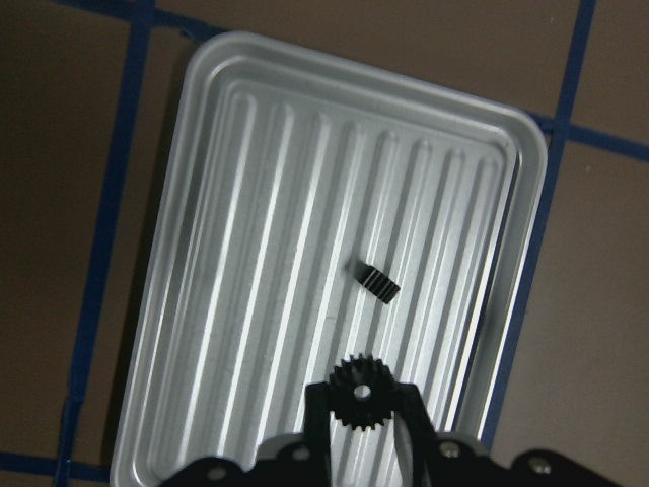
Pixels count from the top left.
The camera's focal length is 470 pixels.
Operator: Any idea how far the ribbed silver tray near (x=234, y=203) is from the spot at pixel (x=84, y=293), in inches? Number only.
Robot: 3.6
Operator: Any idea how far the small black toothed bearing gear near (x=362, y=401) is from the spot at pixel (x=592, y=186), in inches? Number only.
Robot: 8.8
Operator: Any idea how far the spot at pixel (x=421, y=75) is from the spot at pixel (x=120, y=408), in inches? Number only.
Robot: 9.8
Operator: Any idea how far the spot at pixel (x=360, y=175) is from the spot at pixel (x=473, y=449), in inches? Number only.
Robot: 7.0
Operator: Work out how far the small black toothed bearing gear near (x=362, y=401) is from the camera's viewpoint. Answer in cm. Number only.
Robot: 15.1
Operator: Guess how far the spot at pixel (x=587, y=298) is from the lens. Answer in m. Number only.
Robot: 0.297
